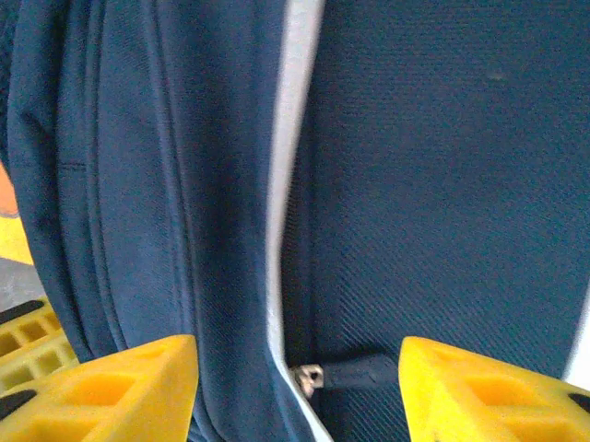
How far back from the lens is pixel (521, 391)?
2.7 inches
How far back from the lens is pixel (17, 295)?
12.5 inches
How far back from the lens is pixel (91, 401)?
2.8 inches
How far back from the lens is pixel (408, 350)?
3.4 inches
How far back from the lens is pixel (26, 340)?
6.5 inches
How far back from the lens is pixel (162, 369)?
2.8 inches
